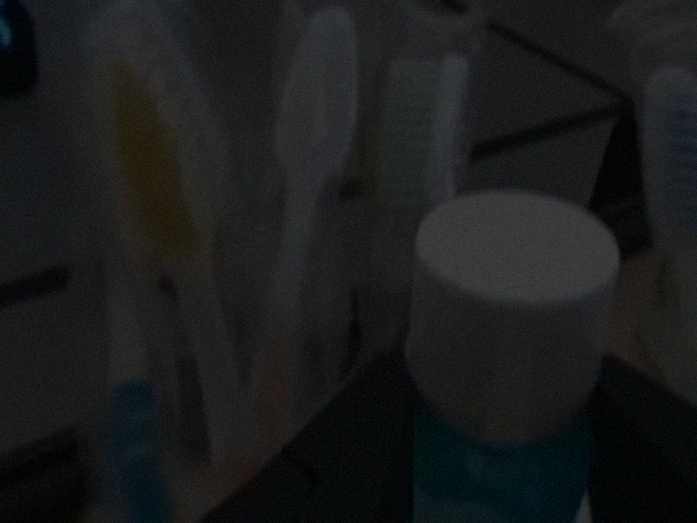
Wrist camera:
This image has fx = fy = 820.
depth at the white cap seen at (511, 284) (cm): 9
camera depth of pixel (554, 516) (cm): 10
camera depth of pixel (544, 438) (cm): 10
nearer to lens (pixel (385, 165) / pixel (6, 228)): pixel (385, 165)
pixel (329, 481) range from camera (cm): 7
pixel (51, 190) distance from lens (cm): 186
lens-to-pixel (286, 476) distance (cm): 7
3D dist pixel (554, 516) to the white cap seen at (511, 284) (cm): 3
